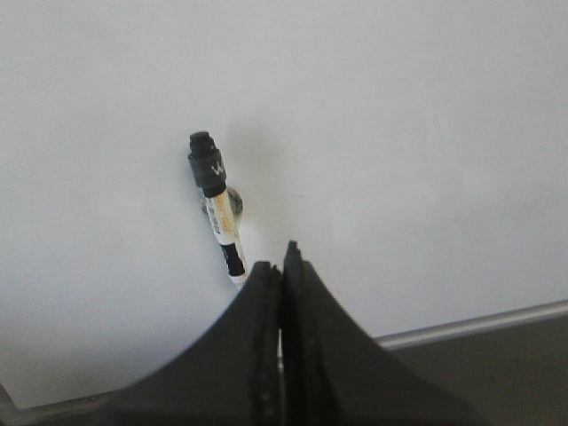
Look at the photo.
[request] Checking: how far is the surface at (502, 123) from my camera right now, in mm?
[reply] Around 309 mm.
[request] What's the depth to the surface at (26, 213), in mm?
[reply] Around 318 mm.
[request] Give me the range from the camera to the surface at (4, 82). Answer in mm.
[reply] Around 277 mm.
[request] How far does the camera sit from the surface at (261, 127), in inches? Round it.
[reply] Around 12 in.
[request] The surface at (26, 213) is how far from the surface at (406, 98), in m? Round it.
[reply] Around 0.28 m.
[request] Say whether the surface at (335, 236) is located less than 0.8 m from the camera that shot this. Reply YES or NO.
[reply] YES.
